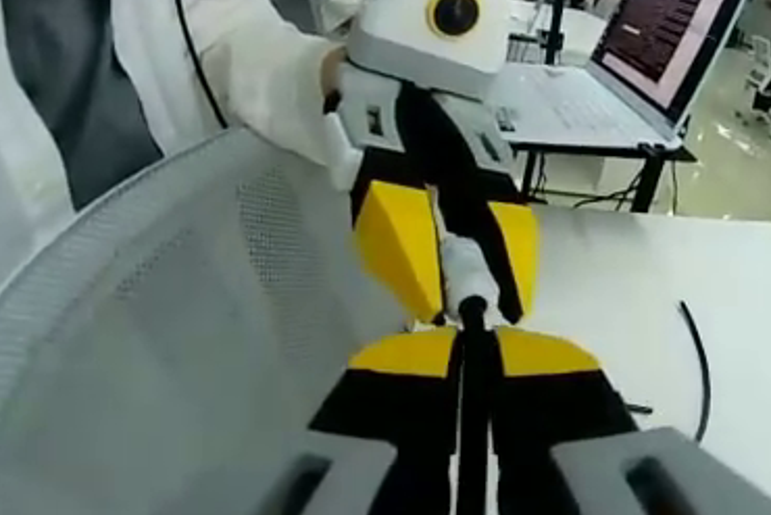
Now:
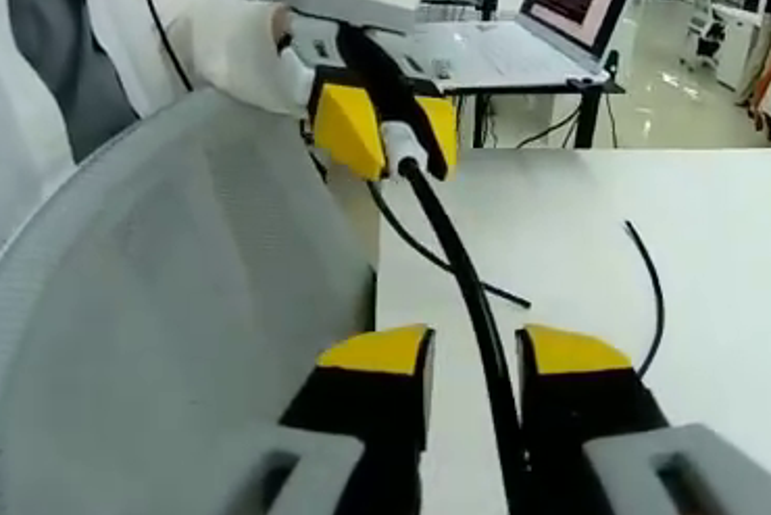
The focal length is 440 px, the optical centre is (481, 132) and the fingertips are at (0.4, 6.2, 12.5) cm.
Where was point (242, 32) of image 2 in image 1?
[288, 70]
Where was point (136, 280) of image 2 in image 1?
[145, 336]
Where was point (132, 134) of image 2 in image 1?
[151, 176]
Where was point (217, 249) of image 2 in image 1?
[238, 311]
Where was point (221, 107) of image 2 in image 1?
[257, 151]
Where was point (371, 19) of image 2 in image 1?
[442, 82]
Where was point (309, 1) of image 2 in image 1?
[368, 51]
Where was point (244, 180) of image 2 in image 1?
[277, 233]
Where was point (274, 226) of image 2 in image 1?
[305, 287]
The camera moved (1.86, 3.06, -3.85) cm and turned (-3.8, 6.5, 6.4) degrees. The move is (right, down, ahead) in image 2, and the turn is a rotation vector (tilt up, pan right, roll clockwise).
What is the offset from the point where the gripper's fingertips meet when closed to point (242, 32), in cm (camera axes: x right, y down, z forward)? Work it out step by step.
Same point in image 1: (288, 70)
Lens distortion: too large to triangulate
Estimated depth: about 27.7 cm
Right of the camera: about -17.2 cm
Down from the camera: about -7.2 cm
From the fingertips = (right, down, depth) - fingertips = (-17.2, -7.2, 27.7) - (0.4, 6.2, 12.5) = (-17.6, -13.4, 15.2) cm
If I closed now, would that point be between the fingertips? no
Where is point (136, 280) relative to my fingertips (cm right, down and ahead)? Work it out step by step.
Same point in image 1: (145, 336)
Lens distortion: too large to triangulate
Estimated depth: about 17.3 cm
Right of the camera: about -18.7 cm
Down from the camera: about 8.0 cm
From the fingertips = (right, down, depth) - fingertips = (-18.7, 8.0, 17.3) - (0.4, 6.2, 12.5) = (-19.1, 1.8, 4.8) cm
If I closed now, would that point be between the fingertips? no
